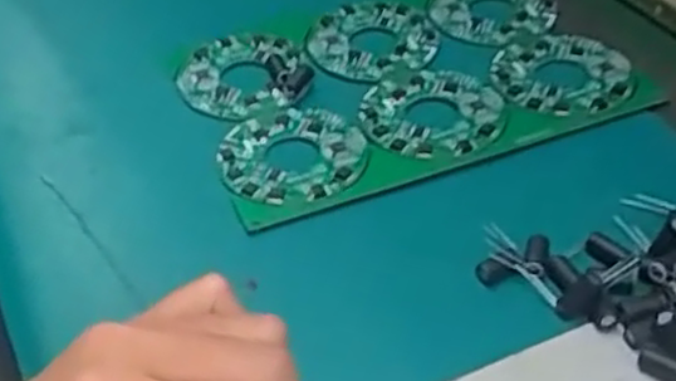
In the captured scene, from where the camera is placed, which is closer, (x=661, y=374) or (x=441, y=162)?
(x=661, y=374)

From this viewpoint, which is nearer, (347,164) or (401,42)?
(347,164)

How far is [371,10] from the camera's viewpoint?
1.645ft

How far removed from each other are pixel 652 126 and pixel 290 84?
0.173 m

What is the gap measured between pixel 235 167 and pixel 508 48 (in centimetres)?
16.2

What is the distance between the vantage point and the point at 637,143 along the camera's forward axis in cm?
41.3

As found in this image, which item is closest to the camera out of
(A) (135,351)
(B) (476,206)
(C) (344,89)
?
(A) (135,351)

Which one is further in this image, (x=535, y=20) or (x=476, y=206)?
(x=535, y=20)

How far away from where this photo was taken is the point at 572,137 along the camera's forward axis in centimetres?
42.2

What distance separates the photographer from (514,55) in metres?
0.472

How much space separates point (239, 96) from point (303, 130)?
39 millimetres

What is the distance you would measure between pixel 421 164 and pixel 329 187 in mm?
43

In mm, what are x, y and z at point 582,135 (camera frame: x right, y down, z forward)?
(113, -26, 423)

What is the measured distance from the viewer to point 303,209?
394mm

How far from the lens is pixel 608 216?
0.381 meters

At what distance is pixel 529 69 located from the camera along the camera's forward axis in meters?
0.461

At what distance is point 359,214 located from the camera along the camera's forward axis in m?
0.389

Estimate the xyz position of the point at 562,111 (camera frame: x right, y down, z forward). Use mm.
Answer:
(107, -38, 436)

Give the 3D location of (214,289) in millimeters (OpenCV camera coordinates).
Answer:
(-40, 32, 294)

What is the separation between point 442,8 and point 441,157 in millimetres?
129

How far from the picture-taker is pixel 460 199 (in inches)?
15.50

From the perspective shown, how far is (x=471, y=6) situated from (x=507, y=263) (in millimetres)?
201

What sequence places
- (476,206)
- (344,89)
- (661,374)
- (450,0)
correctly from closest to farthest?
(661,374)
(476,206)
(344,89)
(450,0)
